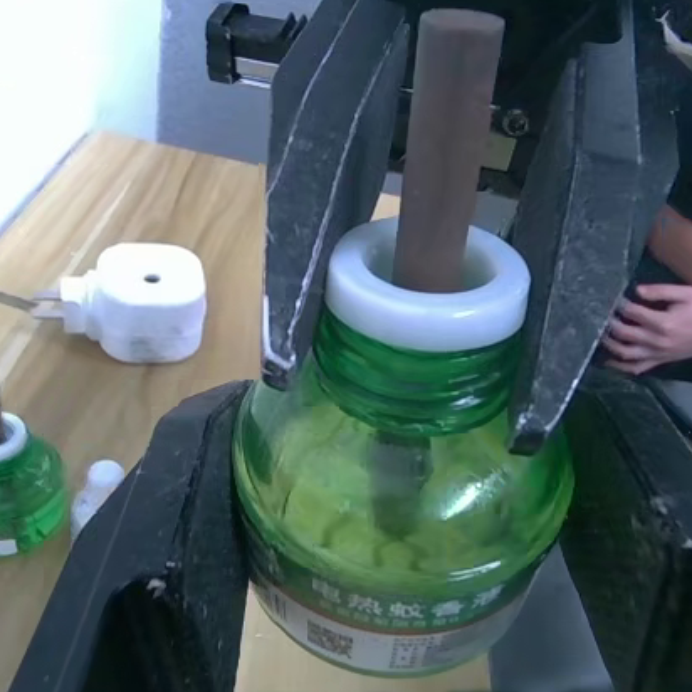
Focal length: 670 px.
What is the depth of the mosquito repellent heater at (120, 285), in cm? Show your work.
Real span ≈ 5.9 cm
Edges: (120, 244), (120, 360)
Span in the image = 360 − 244 = 116 px
Depth = focal length × real span / span in the image = 670 × 5.9 / 116 = 34.1 cm
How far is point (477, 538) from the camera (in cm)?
7.0
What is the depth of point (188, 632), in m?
0.062
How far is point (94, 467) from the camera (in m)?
0.235
